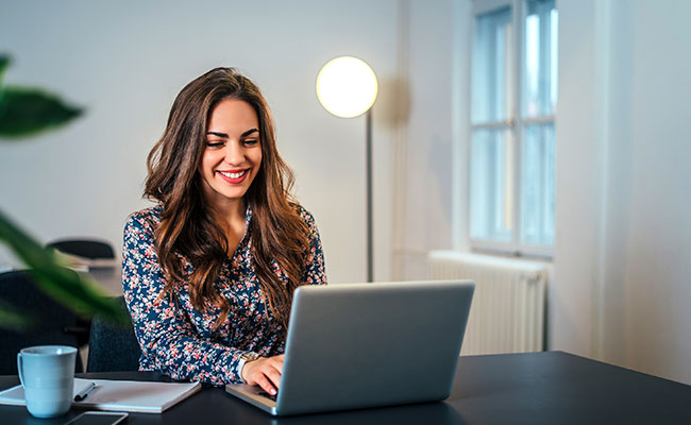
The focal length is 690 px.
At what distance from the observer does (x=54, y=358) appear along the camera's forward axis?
1124 millimetres

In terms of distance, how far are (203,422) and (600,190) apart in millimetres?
2189

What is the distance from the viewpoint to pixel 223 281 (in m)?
1.73

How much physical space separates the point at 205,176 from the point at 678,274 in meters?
1.77

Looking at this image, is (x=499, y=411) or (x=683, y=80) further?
(x=683, y=80)

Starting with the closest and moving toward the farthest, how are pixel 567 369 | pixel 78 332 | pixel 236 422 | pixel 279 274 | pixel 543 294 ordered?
pixel 236 422 → pixel 567 369 → pixel 279 274 → pixel 78 332 → pixel 543 294

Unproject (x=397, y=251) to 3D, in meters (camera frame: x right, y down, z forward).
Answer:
(0.34, 0.26, 4.54)

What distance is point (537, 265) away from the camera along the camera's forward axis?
319 cm

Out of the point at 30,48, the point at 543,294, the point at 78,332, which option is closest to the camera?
the point at 78,332

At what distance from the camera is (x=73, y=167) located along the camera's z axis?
150 inches

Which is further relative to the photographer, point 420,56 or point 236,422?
point 420,56

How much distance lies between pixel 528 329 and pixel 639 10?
4.73ft

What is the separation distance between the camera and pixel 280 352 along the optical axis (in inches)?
70.3

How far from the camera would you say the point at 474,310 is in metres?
3.54

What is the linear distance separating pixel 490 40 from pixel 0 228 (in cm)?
381

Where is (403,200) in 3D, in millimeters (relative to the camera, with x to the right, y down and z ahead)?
(377, -80, 4480)

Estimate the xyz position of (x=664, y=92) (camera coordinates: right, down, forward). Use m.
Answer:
(1.18, -0.44, 2.55)

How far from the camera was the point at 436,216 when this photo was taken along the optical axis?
4117 mm

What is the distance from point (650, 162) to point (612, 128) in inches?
9.8

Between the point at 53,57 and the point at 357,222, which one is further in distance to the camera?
the point at 357,222

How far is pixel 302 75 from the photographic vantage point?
4309 millimetres

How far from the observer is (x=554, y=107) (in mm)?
3270

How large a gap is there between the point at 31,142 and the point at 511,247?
3453mm
